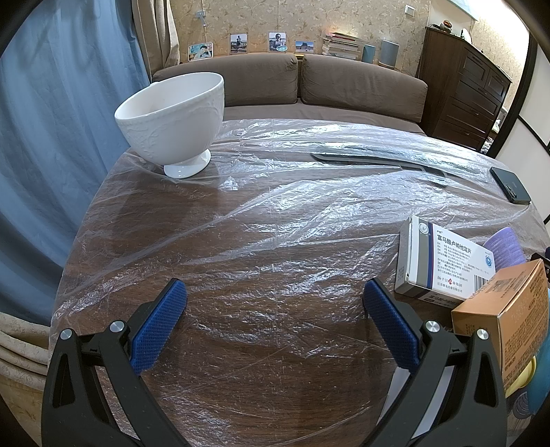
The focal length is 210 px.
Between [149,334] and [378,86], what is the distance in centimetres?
170.0

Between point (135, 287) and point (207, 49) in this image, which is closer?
point (135, 287)

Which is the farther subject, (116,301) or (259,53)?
(259,53)

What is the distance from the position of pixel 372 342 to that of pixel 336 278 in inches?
1.87

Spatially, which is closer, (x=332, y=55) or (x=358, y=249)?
(x=358, y=249)

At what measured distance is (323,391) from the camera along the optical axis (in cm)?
8.6

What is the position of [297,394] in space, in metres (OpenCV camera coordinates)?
(0.012, 0.091, 0.086)

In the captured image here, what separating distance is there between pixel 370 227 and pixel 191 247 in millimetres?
129

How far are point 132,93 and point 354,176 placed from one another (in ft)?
4.75

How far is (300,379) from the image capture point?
91 millimetres

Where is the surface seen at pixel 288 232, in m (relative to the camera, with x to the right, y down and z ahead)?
(0.009, 0.006, 0.144)

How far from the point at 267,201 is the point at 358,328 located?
0.11 metres

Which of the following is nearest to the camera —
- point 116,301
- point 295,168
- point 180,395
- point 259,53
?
point 180,395

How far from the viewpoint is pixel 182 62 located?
3.859ft

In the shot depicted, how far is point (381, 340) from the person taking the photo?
10.1cm

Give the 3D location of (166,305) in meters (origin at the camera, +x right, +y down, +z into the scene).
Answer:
(-0.052, 0.039, 0.087)

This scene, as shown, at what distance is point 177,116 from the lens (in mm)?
116

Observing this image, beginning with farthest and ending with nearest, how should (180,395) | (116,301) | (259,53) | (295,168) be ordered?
1. (259,53)
2. (295,168)
3. (116,301)
4. (180,395)

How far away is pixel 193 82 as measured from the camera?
15.9 cm

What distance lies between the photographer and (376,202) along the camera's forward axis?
0.16 m

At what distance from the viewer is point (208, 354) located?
97 mm

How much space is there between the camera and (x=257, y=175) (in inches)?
6.98

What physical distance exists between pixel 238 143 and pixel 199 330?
0.18 metres
